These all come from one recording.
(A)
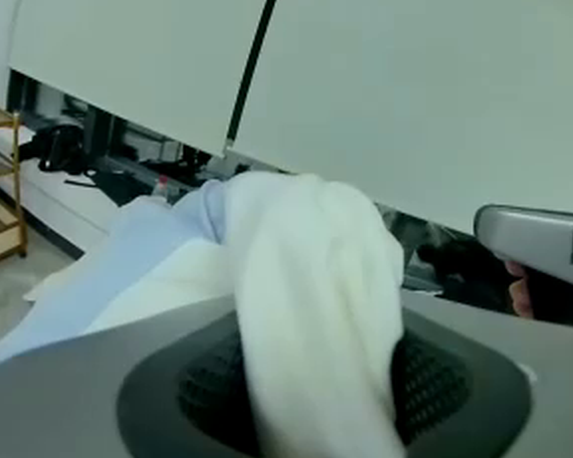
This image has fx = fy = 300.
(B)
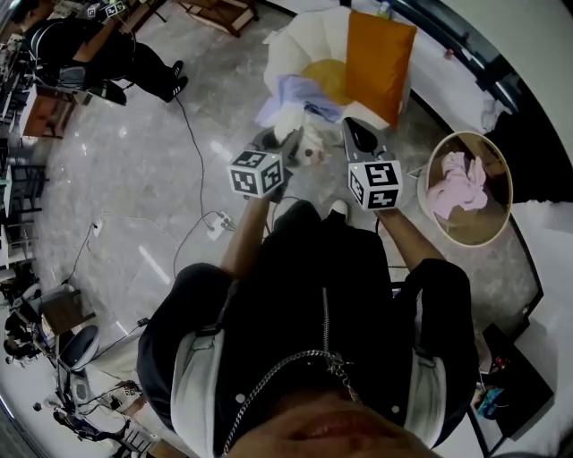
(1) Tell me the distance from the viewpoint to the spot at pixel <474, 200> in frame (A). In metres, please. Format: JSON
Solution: {"result_m": 1.063}
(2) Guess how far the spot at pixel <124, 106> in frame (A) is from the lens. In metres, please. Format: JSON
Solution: {"result_m": 1.287}
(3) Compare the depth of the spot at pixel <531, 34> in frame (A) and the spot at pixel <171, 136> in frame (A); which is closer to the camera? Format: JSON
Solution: {"result": "spot at pixel <531, 34> in frame (A)"}
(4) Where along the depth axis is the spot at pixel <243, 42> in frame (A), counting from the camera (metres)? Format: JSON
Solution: {"result_m": 1.035}
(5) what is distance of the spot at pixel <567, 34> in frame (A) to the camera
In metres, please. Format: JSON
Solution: {"result_m": 0.704}
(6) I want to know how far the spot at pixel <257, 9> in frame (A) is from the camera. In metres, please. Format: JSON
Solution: {"result_m": 0.968}
